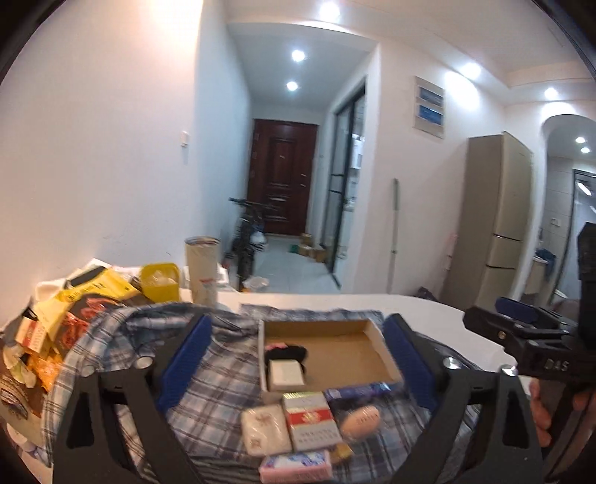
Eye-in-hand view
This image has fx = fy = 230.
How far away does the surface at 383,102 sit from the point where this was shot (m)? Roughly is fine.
That's 1.38m.
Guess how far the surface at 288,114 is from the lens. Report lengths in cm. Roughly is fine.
About 369cm from the camera.
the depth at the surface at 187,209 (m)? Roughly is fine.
That's 1.40m.
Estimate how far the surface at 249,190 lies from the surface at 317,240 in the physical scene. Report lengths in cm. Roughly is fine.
roughly 163cm
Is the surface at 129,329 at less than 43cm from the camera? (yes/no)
Yes
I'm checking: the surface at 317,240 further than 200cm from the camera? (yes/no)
Yes
